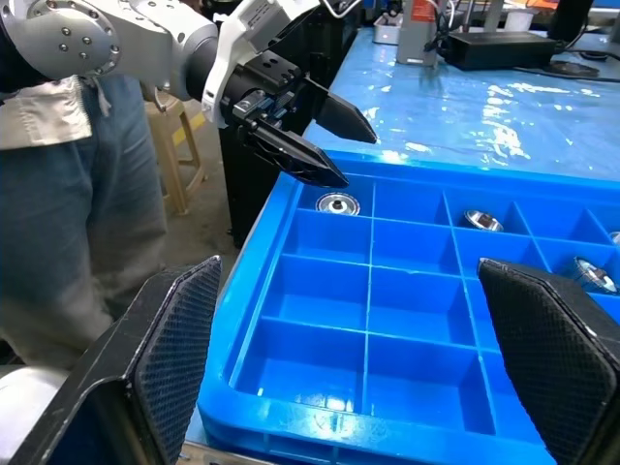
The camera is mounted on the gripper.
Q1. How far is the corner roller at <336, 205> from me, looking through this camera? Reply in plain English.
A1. 29.3 cm, roughly.

